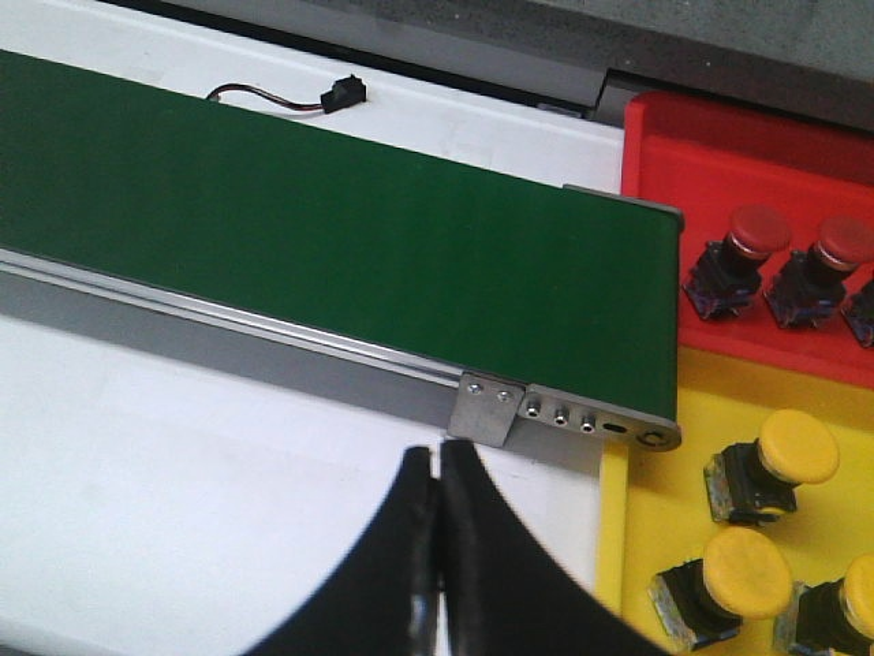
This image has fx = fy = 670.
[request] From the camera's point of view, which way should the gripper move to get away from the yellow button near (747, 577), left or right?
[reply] left
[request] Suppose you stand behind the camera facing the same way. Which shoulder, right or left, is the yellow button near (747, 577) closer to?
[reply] right
